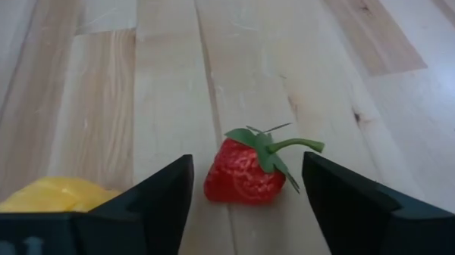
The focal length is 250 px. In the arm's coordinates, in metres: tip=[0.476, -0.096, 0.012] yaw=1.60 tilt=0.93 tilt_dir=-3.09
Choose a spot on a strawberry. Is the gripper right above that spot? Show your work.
Strawberry: at (246, 172)
Where the gripper would land: (246, 163)
Error right in the image ≈ -0.001 m
Error up in the image ≈ -0.008 m
Image right, in the arm's axes = (cos(yaw), sin(yaw)) = (cos(1.60), sin(1.60)) = (-0.029, 1.000)
Image up, in the arm's axes = (-sin(yaw), cos(yaw)) = (-1.000, -0.029)
Move = error right × image right + error up × image up = -0.001 × (-0.029, 1.000) + (-0.008) × (-1.000, -0.029) = (0.008, -0.001) m
Goal = tip + move = (0.476, -0.096) + (0.008, -0.001) = (0.484, -0.097) m
Length of the move = √(0.008² + (-0.001)²) = 0.008 m
Lined up (within 0.02 m)? 0.008 < 0.02, so yes
